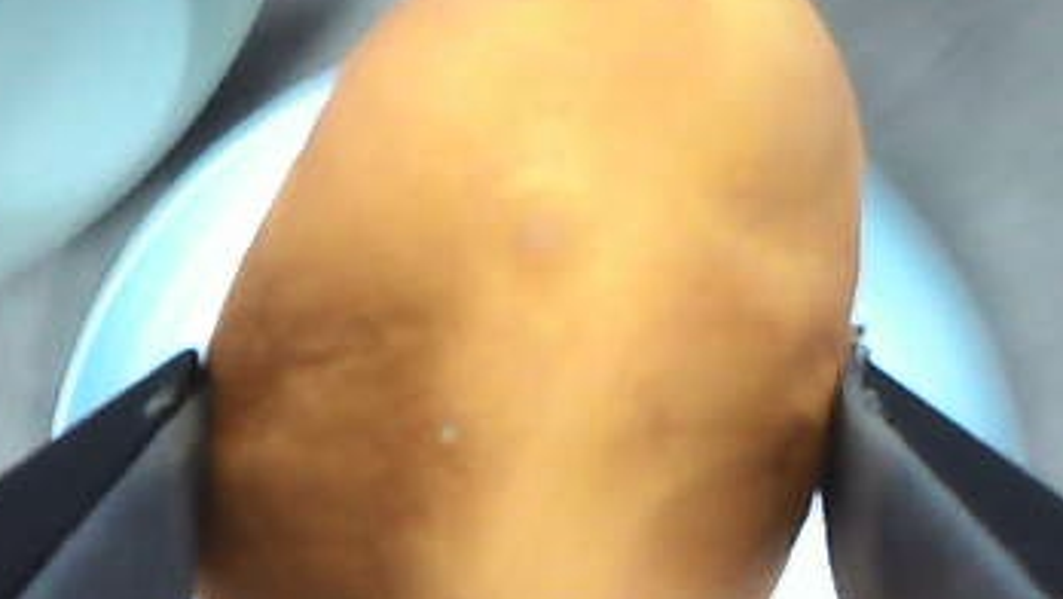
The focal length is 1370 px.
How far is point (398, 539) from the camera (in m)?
0.11
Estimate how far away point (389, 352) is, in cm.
10.9
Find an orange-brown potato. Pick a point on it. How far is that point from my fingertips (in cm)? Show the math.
Where the fingertips would meet: pixel (515, 386), depth ≈ 13.4 cm
Orange-brown potato: pixel (536, 337), depth ≈ 10.6 cm
Ahead = object depth - fingertip depth = 10.6 - 13.4 = -2.8 cm
Right of the fingertips ≈ 0.2 cm
Down from the fingertips ≈ -0.9 cm
Distance = √(ahead² + right² + down²) = √((-2.8)² + 0.2² + (-0.9)²) = 2.9 cm
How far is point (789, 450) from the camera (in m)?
0.12
